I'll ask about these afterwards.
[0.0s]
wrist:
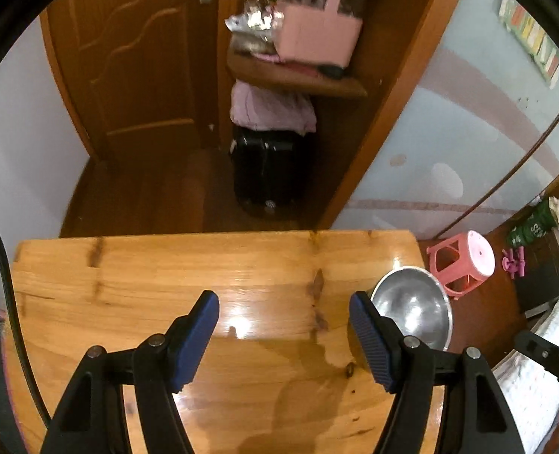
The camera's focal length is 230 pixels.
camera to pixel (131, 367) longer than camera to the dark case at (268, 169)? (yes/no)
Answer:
no
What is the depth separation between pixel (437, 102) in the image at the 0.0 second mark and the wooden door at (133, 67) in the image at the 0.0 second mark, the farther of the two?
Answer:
320mm
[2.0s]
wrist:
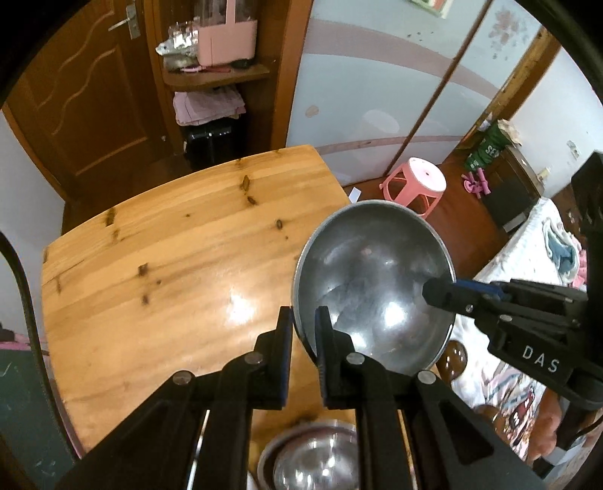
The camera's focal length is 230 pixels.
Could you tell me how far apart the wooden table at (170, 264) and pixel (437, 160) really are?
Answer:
1909mm
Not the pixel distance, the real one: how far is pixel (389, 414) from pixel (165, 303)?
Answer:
329mm
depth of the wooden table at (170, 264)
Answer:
316mm
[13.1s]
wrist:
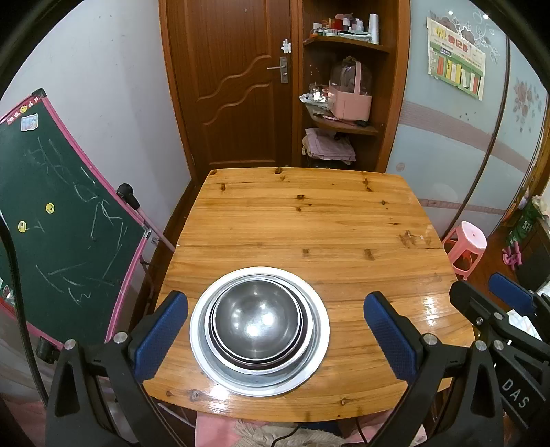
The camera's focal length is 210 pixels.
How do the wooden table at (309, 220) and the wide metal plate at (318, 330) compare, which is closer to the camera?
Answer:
the wide metal plate
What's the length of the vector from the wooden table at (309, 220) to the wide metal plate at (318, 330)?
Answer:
260mm
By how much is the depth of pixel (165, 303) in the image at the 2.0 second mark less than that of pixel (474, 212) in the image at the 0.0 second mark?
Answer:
583mm
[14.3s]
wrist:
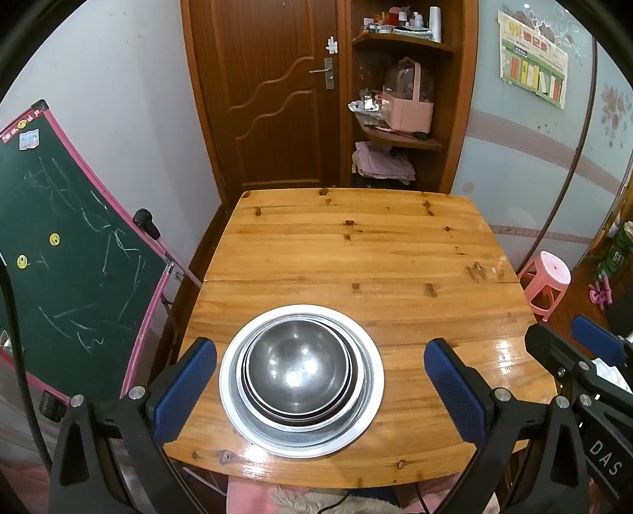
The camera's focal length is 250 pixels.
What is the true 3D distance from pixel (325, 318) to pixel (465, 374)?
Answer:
302mm
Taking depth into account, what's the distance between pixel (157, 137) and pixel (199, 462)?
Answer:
1230mm
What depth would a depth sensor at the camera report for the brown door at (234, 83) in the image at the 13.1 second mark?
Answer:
1126mm
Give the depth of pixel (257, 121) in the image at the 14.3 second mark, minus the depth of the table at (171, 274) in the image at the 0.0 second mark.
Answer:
1083mm
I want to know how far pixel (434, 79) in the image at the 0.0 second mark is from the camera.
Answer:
309mm
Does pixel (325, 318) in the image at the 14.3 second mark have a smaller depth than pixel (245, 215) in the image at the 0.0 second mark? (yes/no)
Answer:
yes
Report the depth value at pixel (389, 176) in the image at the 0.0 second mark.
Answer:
598mm
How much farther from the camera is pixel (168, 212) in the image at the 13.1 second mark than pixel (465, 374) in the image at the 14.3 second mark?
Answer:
1274mm
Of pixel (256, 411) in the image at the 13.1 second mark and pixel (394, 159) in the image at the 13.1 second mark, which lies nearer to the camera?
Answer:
pixel (256, 411) in the image at the 13.1 second mark
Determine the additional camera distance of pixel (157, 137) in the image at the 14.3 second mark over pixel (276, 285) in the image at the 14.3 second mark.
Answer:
465mm
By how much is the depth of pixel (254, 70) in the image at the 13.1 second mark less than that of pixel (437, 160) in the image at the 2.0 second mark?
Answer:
430mm
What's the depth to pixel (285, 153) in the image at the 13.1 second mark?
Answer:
1539mm
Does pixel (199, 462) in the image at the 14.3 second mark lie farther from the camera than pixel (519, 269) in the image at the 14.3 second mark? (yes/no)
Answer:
no
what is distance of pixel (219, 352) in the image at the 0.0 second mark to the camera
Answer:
194mm
